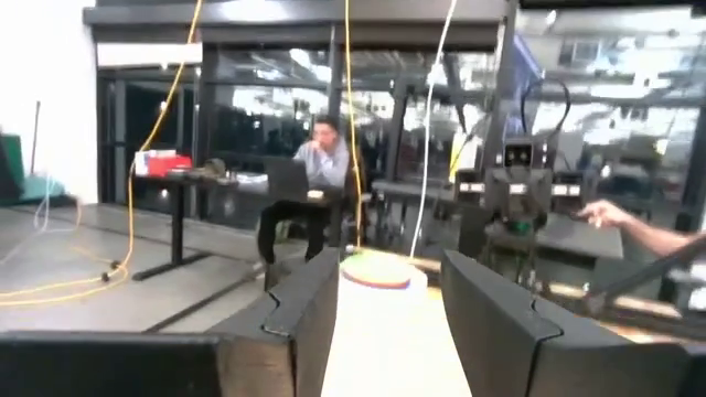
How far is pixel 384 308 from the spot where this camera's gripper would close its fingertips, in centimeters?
47.8

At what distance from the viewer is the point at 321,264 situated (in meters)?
0.092

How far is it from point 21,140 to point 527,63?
5.171m

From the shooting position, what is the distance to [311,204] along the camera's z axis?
207.7 cm

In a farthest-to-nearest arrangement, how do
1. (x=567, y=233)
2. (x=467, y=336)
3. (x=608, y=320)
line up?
(x=567, y=233) → (x=608, y=320) → (x=467, y=336)

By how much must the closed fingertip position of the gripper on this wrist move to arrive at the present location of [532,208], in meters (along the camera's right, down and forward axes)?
(0.249, -0.009, 0.414)

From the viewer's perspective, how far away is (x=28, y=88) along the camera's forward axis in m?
3.966

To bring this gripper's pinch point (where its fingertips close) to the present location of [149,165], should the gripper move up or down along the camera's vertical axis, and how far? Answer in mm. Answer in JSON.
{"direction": "up", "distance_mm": 268}

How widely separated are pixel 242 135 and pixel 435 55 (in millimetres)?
2244

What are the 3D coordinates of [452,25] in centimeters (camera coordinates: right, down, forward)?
(88.0, -160.5, 323.4)

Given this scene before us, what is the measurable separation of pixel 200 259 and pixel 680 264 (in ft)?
10.429

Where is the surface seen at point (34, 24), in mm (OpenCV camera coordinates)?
(-3594, -1983, 3962)

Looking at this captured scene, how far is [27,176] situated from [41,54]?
4.601ft

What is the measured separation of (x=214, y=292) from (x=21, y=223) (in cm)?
259.6

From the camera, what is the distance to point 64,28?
4.161m

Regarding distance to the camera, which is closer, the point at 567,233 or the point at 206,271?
the point at 567,233

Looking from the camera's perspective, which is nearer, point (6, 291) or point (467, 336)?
point (467, 336)

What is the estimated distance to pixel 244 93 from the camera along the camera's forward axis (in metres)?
3.971

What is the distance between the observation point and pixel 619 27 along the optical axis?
3008 mm

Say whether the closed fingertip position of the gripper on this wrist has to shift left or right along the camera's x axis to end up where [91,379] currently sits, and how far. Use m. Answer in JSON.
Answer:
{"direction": "left", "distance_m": 0.037}

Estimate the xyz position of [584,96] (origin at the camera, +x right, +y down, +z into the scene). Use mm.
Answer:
(2053, -952, 3188)

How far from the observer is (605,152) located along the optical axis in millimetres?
3189

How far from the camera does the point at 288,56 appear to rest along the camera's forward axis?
3.792 m

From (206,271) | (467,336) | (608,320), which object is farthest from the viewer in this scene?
(206,271)

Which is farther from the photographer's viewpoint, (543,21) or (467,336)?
(543,21)

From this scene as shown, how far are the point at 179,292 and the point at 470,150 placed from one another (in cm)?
212.1

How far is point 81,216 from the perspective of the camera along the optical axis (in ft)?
13.012
